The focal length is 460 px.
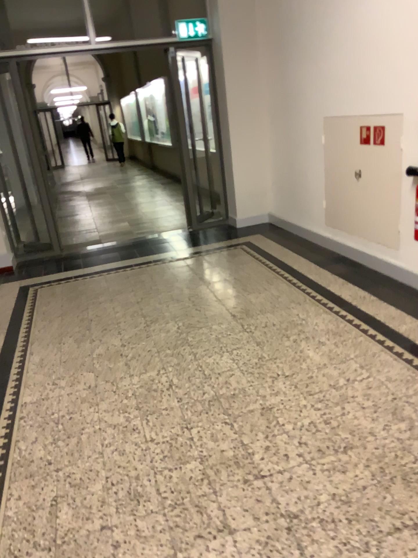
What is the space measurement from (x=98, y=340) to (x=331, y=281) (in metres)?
1.86

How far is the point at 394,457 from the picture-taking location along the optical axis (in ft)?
6.03

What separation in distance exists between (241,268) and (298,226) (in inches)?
43.0

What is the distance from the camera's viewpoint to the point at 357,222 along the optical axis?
12.9 ft

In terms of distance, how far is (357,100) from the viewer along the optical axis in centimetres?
358

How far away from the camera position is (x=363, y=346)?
2662 mm

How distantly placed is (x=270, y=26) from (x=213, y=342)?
367cm

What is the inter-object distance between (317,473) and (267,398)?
0.53m

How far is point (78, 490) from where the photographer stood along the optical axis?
187 centimetres

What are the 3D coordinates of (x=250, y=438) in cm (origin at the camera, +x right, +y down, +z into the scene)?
(19, 74, 205)

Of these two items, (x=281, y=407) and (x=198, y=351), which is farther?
(x=198, y=351)

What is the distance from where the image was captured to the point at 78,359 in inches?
115

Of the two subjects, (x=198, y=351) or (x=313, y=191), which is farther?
(x=313, y=191)

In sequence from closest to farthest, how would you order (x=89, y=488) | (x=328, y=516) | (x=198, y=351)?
(x=328, y=516)
(x=89, y=488)
(x=198, y=351)

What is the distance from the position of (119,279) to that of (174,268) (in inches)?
21.2

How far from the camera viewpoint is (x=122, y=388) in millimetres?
2545

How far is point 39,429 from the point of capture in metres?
2.29

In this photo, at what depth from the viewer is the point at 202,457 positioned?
1.97 meters

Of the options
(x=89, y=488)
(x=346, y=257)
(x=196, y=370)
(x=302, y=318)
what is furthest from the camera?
(x=346, y=257)

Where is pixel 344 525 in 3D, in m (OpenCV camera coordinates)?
(0.47, 0.87, 1.58)

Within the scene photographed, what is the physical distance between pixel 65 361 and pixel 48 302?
117cm

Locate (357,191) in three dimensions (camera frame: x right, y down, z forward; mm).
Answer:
(1251, -680, 3828)
